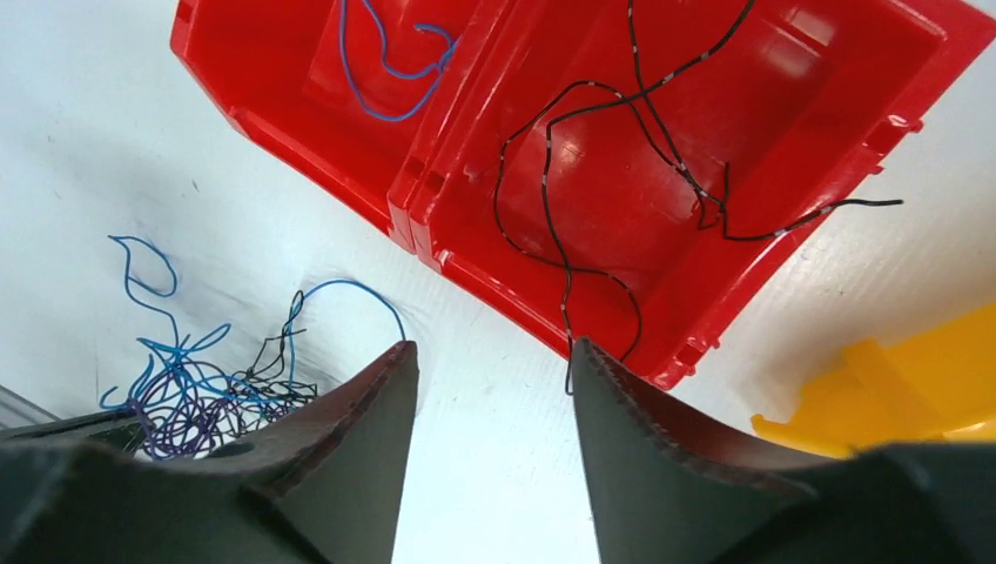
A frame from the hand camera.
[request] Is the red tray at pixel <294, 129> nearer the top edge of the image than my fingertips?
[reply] yes
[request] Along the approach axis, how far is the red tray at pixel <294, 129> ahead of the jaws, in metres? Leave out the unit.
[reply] 0.128
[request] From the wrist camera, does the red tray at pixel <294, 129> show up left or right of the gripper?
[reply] left
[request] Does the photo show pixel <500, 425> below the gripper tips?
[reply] yes
